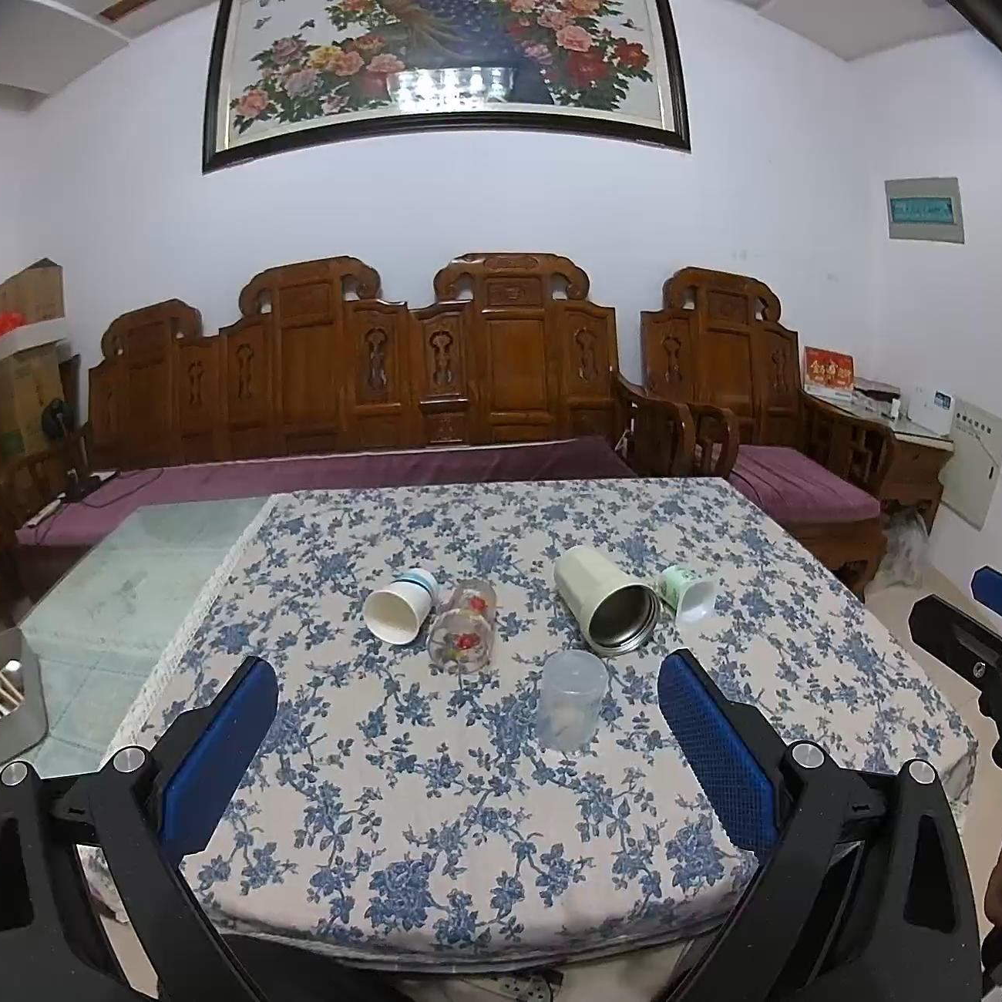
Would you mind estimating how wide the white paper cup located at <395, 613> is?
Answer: 6.3 cm
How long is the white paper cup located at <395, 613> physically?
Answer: 9.6 cm
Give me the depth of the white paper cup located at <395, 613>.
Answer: 53.1 cm
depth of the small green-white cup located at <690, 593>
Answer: 53.5 cm
